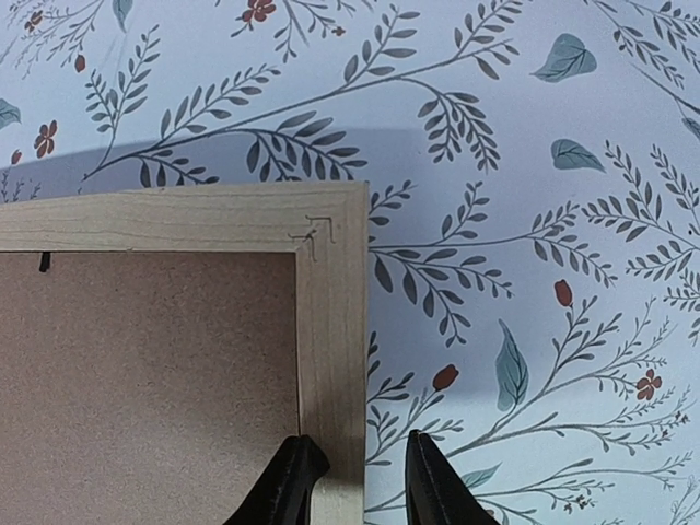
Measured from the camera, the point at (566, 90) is 111 millimeters away.
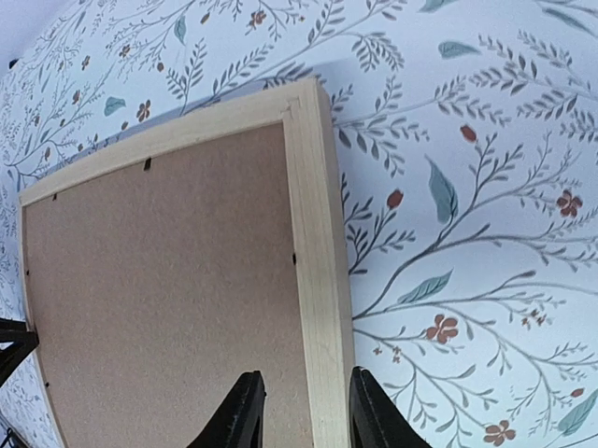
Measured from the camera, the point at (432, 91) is 143 millimeters away.
